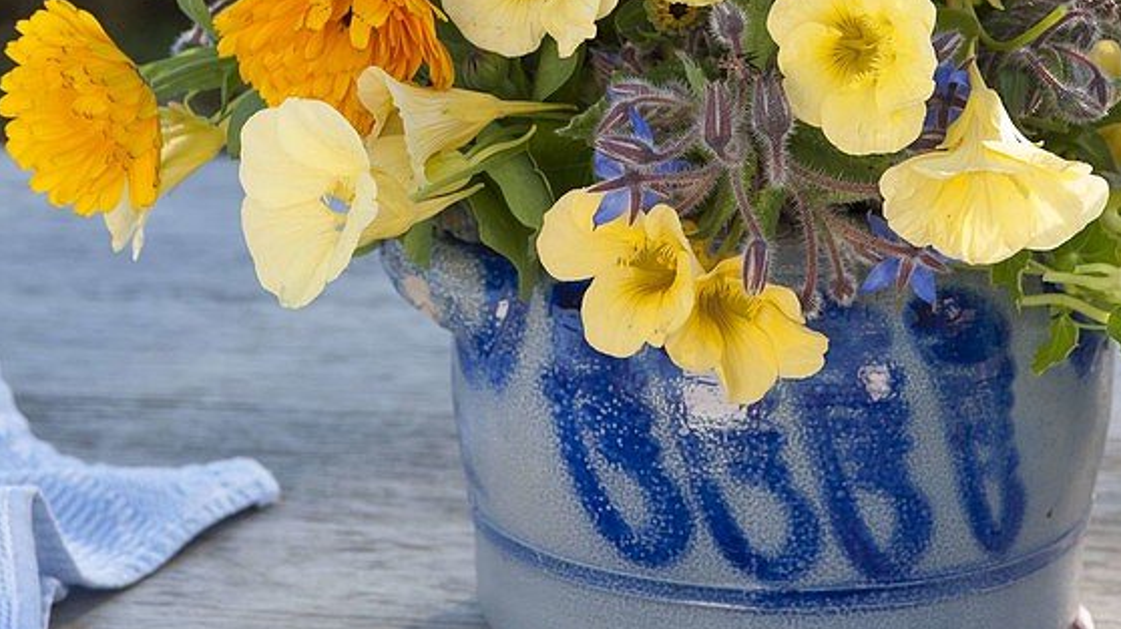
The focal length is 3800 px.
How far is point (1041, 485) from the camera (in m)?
0.93
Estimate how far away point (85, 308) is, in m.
1.24
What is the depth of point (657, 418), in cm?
90.2
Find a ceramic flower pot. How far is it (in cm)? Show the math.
Location: (770, 499)
Edge pixels: (465, 465), (1081, 531)
Apparent size = √((1081 − 465)² + (531 − 465)²) = 620 px
Actual size ≈ 15.0 cm
Distance = focal length × actual size ÷ apparent size = 3800 × 15.0 ÷ 620 = 91.9 cm
